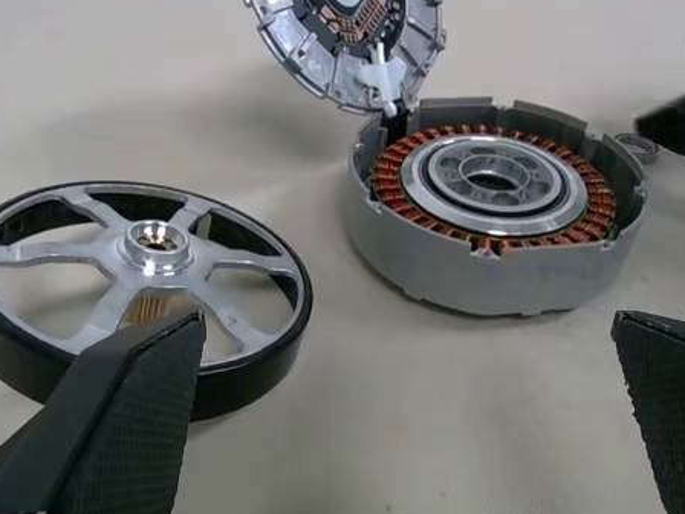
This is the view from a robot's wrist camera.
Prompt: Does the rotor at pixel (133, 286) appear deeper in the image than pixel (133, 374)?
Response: yes

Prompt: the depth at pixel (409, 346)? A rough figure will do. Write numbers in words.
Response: seventeen centimetres

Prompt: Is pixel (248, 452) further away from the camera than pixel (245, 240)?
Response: no

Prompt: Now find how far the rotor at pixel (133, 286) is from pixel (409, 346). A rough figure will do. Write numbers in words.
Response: eight centimetres

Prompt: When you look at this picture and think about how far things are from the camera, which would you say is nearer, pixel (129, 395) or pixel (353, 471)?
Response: pixel (129, 395)

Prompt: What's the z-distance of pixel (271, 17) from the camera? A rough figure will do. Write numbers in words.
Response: nineteen centimetres

